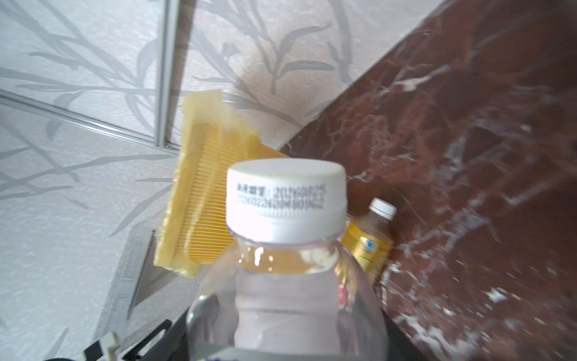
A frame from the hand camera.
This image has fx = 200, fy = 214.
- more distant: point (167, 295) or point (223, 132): point (167, 295)
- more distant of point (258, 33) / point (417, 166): point (258, 33)
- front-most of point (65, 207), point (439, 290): point (439, 290)
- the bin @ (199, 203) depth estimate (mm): 286
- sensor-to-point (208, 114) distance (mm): 291
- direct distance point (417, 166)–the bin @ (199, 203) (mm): 321
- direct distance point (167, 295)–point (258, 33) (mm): 793
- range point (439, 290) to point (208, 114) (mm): 368
